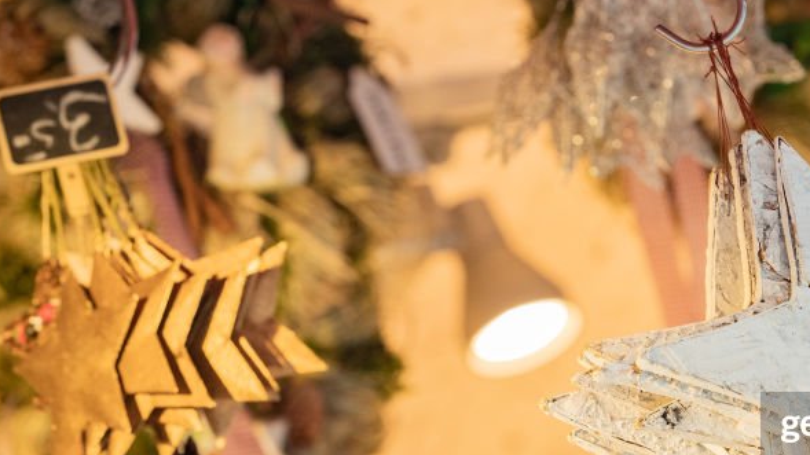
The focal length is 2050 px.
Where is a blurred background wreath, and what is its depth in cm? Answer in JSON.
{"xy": [224, 172], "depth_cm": 101.9}
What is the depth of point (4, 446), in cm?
102.9
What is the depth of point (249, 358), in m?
0.822
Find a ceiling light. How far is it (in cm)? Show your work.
Location: (508, 301)
Opposite edges: (464, 202), (538, 366)
Size in pixels = √((538 - 464)² + (366 - 202)²) = 180 px
Physical size ≈ 10.2 cm
Distance from the camera = focal length × physical size / size in pixels = 2050 × 10.2 / 180 = 116.2 cm
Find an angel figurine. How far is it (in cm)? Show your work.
Location: (242, 118)
Opposite edges: (205, 32), (271, 190)
Size in pixels = √((271 - 205)² + (190 - 32)²) = 171 px
Physical size ≈ 8.7 cm
Distance from the camera = focal length × physical size / size in pixels = 2050 × 8.7 / 171 = 104.3 cm
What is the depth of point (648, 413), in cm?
74.0
